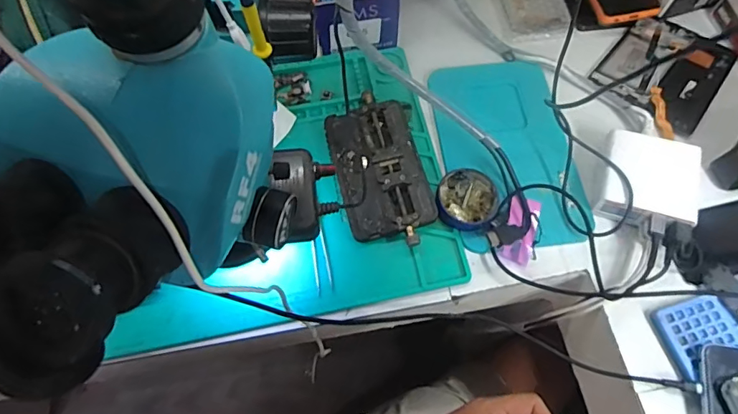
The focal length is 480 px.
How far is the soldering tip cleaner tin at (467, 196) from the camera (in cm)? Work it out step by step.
Opposite edges: (436, 199), (498, 199)
Actual size: about 6.4 cm
Apparent size = 498 - 436 = 62 px
Depth = focal length * actual size / apparent size = 480 * 6.4 / 62 = 49.5 cm
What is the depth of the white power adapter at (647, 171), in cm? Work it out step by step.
Opposite edges: (595, 177), (701, 177)
Actual size: about 10.7 cm
Apparent size = 701 - 595 = 106 px
Depth = focal length * actual size / apparent size = 480 * 10.7 / 106 = 48.5 cm
